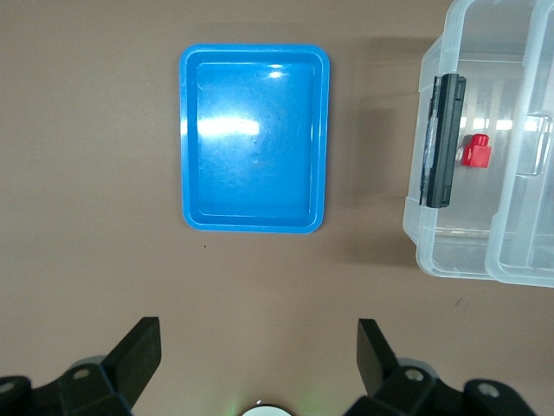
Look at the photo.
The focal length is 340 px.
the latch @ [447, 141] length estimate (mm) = 178
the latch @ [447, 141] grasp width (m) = 0.041
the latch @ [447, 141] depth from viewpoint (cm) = 45.3
